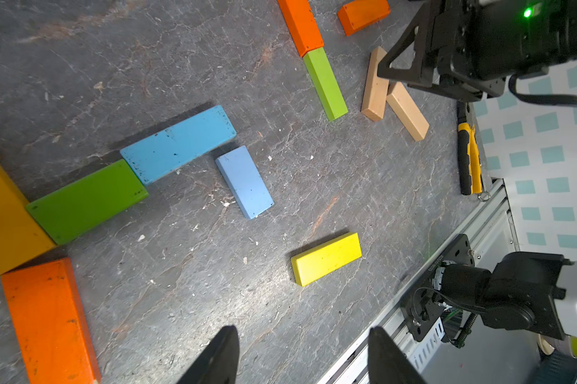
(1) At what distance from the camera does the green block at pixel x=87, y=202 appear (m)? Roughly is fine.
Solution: 0.16 m
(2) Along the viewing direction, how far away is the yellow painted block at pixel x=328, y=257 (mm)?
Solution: 264 mm
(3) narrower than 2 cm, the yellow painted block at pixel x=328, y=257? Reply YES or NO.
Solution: NO
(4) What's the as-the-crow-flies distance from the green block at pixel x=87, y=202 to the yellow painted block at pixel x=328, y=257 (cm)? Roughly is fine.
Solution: 21 cm
